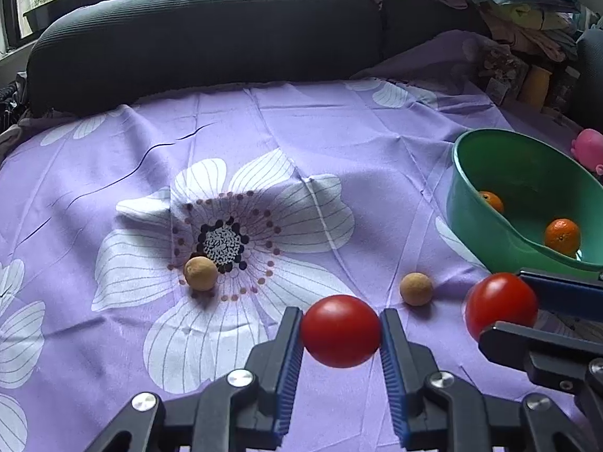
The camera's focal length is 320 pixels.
The image puts the dark sofa bolster @ [207, 34] at a depth of 0.463 m.
The vector from the purple flowered cloth @ [80, 187] to the dark sofa bolster @ [207, 34] has a length of 0.360 m.
The red tomato @ [340, 330] is roughly 0.028 m across.
